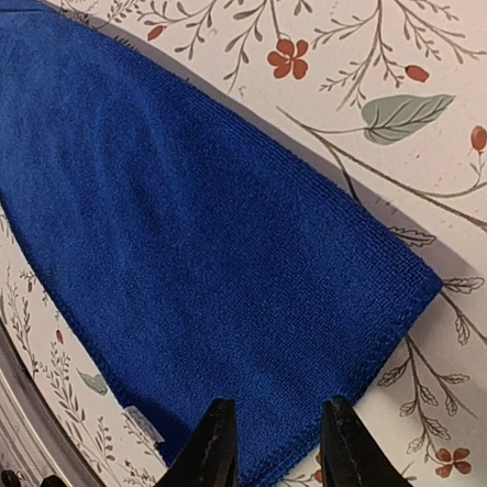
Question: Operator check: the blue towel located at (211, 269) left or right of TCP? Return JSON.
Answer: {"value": "left"}

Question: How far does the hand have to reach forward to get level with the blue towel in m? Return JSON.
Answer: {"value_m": 0.060}

